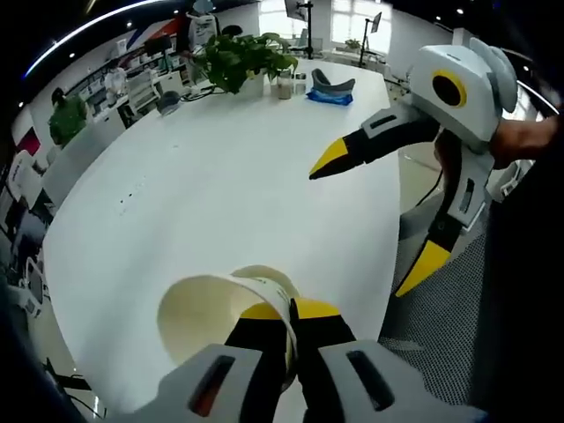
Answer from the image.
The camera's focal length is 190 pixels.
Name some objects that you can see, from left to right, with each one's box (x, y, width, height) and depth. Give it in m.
- gray curved object: [157, 91, 24, 24]; 0.630 m
- small glass jar: [278, 70, 15, 30]; 0.601 m
- small glass jar: [294, 73, 13, 22]; 0.623 m
- blue plastic packet: [306, 88, 47, 18]; 0.612 m
- gray curved object: [312, 69, 43, 27]; 0.564 m

